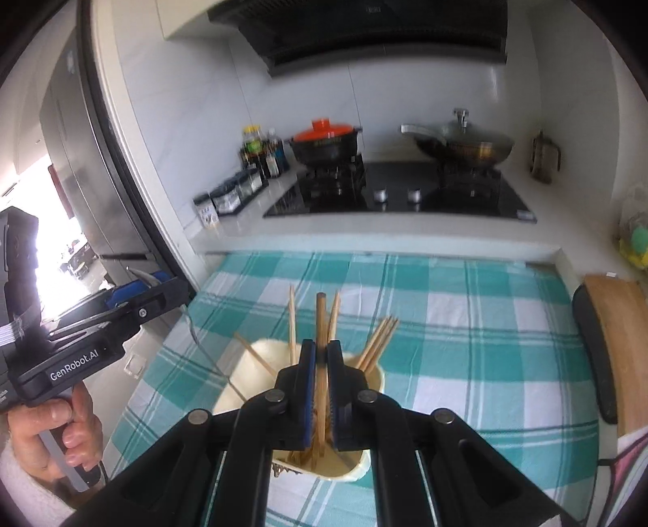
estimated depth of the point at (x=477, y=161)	48.3 centimeters.
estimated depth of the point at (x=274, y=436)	6.9 centimeters.
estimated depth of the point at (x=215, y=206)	73.9 centimeters.
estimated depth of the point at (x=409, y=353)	36.0 centimeters.
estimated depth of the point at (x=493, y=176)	52.4 centimeters.
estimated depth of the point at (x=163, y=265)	75.9 centimeters.
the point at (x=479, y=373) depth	29.9 centimeters.
